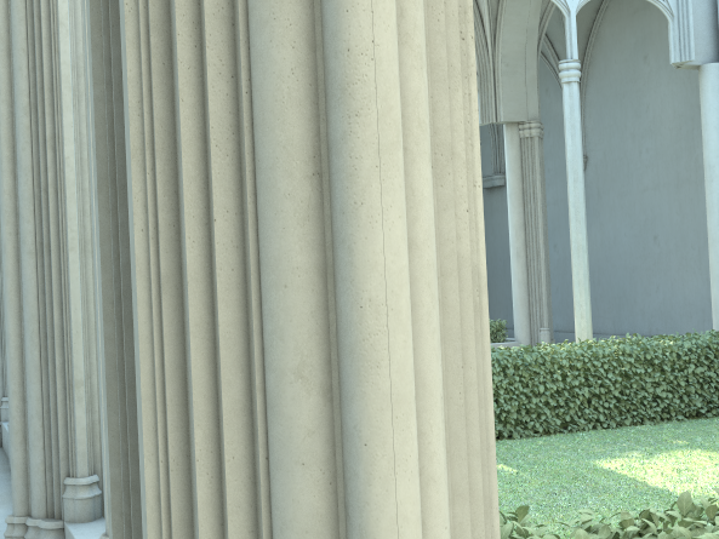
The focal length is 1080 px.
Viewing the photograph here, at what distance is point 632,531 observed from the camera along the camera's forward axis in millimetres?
3417

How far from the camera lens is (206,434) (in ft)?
6.11

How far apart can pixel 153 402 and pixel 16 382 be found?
12.6 feet

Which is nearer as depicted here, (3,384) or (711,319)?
(3,384)

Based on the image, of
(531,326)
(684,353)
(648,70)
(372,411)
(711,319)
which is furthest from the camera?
(648,70)

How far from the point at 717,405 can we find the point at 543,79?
14007 mm

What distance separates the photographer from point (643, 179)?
21.3 metres

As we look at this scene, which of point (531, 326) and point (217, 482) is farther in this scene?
point (531, 326)

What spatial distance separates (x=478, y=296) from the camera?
6.96 feet

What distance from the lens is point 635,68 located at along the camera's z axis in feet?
70.0

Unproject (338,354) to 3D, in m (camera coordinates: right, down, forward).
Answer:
(-0.03, 0.14, 1.80)

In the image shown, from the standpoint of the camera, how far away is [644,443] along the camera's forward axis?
10.0 m

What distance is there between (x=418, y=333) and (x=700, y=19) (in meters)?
12.2

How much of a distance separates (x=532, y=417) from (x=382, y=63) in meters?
9.23

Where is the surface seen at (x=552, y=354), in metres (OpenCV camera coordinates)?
(1.95, 0.86, 11.02)

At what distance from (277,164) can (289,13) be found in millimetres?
254

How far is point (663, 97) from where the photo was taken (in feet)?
67.6

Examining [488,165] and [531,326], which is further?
[488,165]

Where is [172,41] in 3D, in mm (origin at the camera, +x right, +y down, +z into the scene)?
(-331, -404, 1888)

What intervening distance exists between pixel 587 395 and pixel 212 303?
31.0 ft

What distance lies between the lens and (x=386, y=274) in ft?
5.77

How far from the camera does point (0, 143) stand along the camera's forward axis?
17.9 feet

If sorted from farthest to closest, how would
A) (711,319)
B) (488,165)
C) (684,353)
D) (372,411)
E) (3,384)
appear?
1. (488,165)
2. (711,319)
3. (684,353)
4. (3,384)
5. (372,411)
